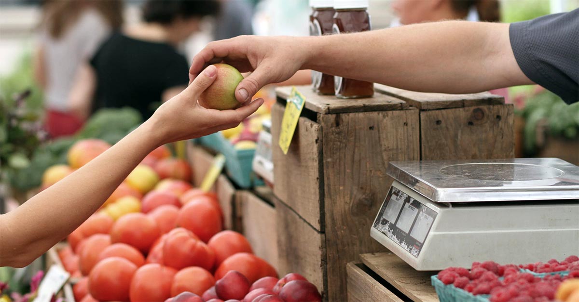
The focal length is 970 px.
the tomato at (246, 267) distance from viewpoint: 1.58 m
depth reading for the red tomato at (186, 250): 1.60 m
the yellow price tag at (290, 118) size along longest axis: 0.10 m
the tomato at (246, 267) estimated length: 0.09 m
